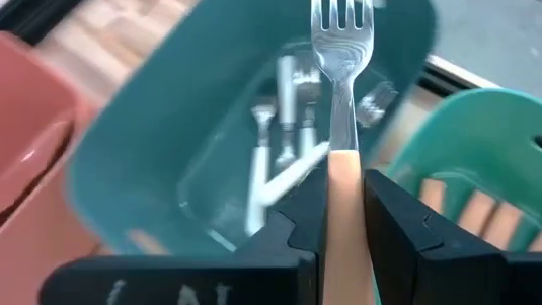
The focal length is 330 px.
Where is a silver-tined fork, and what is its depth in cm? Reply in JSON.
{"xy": [343, 46], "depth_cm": 12.4}
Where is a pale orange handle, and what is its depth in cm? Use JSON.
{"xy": [347, 300], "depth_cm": 8.7}
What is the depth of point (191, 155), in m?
0.34
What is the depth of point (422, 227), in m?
0.07
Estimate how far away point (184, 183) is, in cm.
33.2
